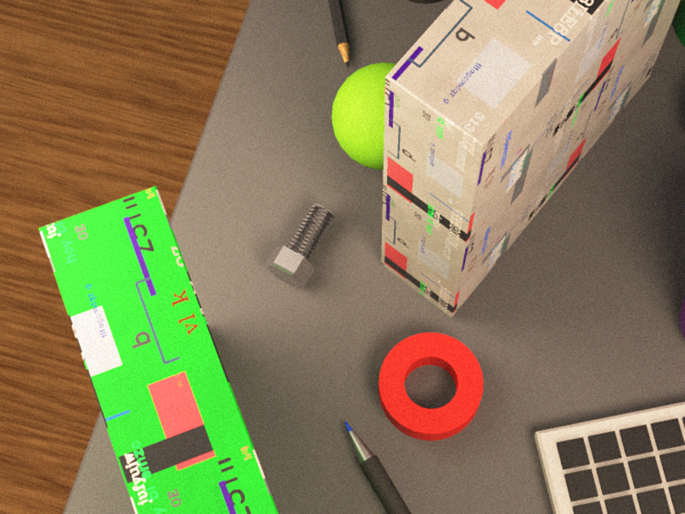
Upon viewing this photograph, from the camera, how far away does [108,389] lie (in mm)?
631

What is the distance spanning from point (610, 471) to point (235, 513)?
0.962 ft

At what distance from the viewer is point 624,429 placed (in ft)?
2.732

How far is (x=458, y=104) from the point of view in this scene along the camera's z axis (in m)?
0.638

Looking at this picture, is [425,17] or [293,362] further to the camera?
[425,17]

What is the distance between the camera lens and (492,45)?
64.8 centimetres

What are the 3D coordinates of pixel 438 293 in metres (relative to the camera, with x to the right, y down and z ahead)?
(0.058, 0.022, 0.853)

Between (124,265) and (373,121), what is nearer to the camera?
(124,265)

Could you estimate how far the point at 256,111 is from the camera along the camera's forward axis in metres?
0.924

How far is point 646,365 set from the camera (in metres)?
0.863

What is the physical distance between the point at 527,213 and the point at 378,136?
0.101 m

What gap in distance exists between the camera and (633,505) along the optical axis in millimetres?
818

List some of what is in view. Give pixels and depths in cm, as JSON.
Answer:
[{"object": "bolt", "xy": [300, 248], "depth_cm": 87.1}, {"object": "box", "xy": [500, 125], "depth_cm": 63.5}]

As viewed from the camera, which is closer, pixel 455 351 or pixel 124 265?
pixel 124 265

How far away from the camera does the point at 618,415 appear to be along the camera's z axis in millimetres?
840

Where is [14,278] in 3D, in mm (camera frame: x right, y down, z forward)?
(-377, 25, 1636)

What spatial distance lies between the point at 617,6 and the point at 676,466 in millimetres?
286

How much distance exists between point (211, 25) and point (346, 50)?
84.1 centimetres
